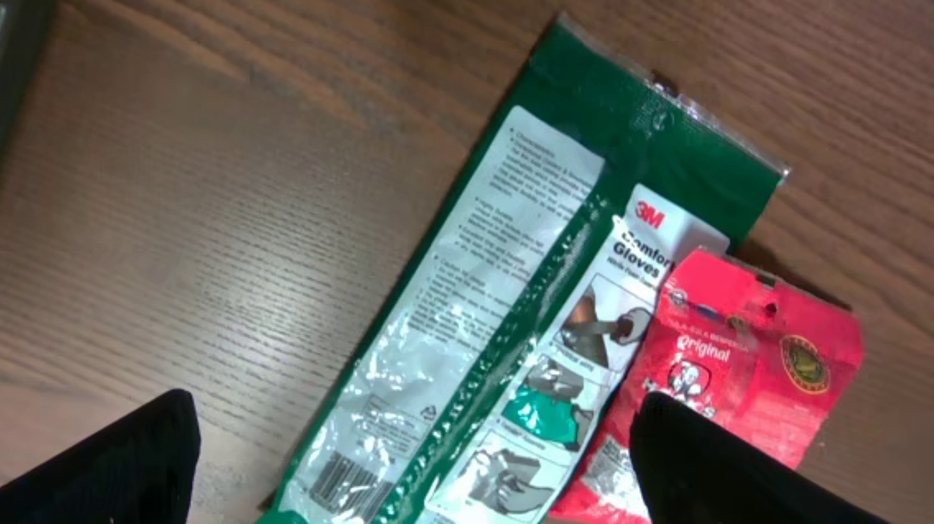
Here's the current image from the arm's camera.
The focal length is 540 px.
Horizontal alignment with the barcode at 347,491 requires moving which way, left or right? Left
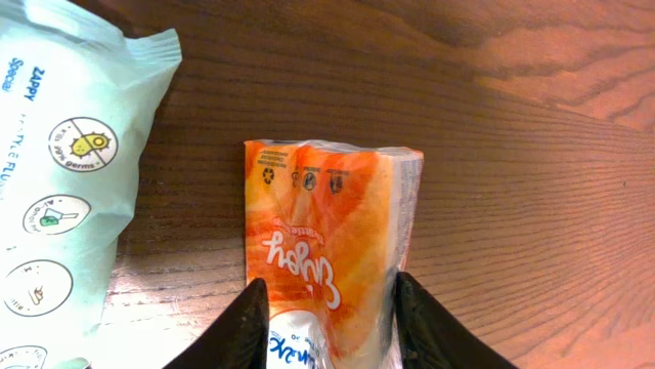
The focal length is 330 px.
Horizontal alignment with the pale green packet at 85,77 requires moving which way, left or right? Left
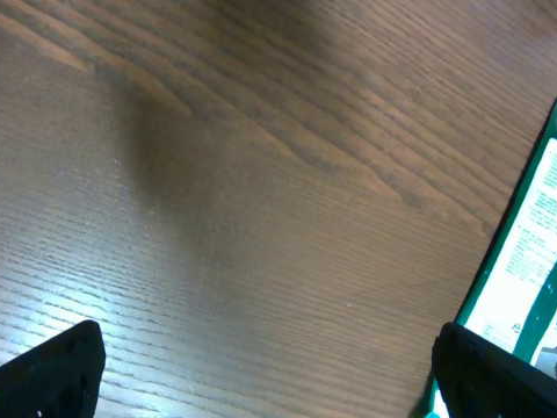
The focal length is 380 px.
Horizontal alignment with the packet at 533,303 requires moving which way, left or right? Right
